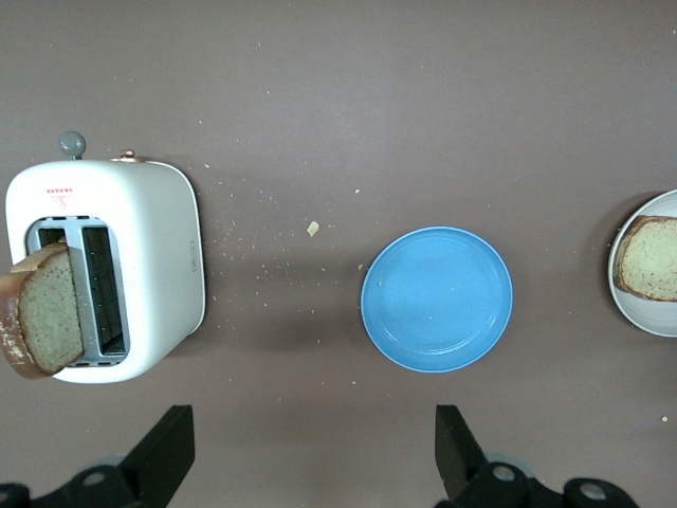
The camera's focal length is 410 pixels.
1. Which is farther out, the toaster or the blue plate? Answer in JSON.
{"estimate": "blue plate"}
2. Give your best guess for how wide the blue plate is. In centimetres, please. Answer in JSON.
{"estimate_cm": 19.9}
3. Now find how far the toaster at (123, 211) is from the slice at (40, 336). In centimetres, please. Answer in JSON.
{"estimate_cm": 12.7}
